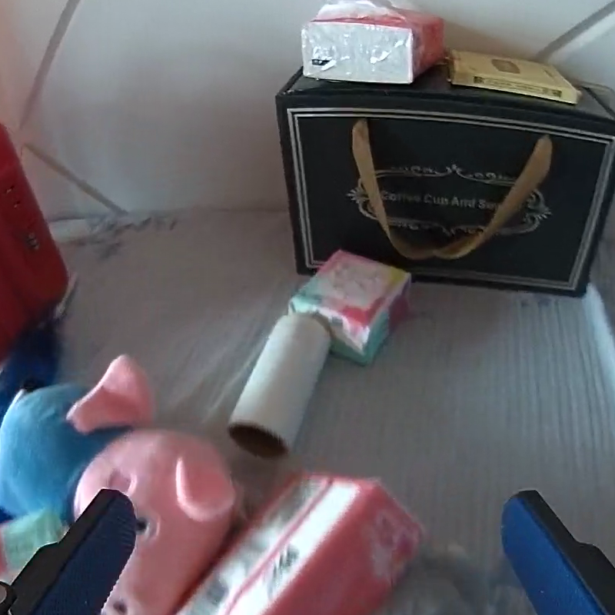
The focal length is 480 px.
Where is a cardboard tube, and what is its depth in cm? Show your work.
Position in the image: (278, 384)
Edges: (252, 453), (311, 315)
Size in the image = √((311 - 252)² + (453 - 315)²) = 150 px
Physical size ≈ 10.8 cm
Depth = focal length · physical size / size in the image = 480 · 10.8 / 150 = 34.6 cm
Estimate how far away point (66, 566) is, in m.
0.076
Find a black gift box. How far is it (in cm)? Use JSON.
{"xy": [450, 180], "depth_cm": 33.8}
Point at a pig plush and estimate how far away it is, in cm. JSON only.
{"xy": [159, 488], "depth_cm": 22.6}
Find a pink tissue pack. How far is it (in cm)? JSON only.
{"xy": [305, 594], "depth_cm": 18.0}
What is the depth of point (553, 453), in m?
0.299
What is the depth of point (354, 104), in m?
0.309
